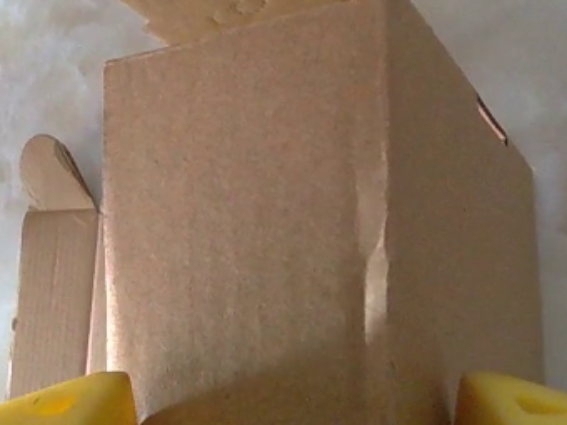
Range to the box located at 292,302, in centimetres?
8.3 centimetres.
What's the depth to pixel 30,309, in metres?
0.338 metres.
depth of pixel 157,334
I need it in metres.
0.093 metres.
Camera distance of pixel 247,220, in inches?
3.4 inches.
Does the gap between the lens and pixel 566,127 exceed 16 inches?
No.
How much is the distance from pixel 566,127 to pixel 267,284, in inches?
6.4 inches.
